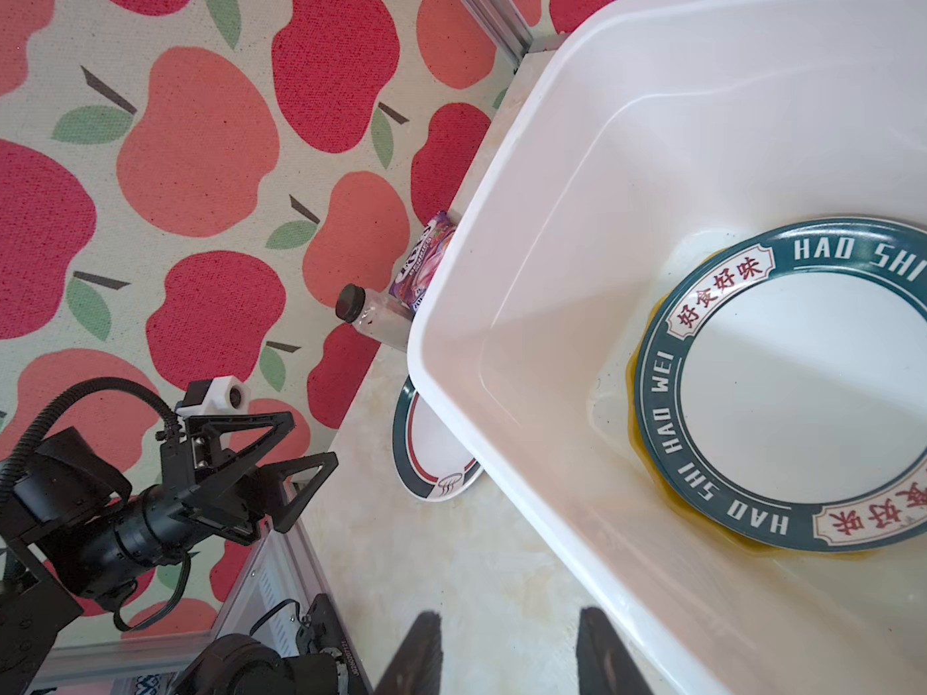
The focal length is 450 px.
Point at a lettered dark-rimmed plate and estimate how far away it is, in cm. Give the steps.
Position in the image: (833, 382)
Edges: (785, 226), (883, 545)
Size in the image = √((883 − 785)² + (545 − 226)²) = 334 px
Actual size ≈ 17.4 cm
Distance = focal length × actual size ÷ size in the image = 450 × 17.4 ÷ 334 = 23.4 cm
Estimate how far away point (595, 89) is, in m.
0.269
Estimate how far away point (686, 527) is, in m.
0.274
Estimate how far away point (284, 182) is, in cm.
55.8
